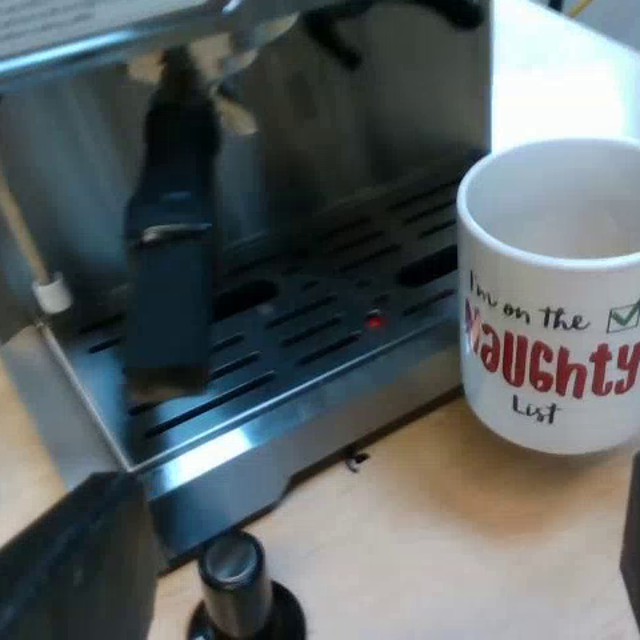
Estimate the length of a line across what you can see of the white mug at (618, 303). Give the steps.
Physical size ~ 11.4 cm
Endpoints: (615, 140), (622, 442)
Apparent size = sqrt((622 - 615)**2 + (442 - 140)**2) = 302 px
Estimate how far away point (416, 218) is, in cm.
46.7
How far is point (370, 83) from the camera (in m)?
0.43
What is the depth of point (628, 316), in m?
0.26
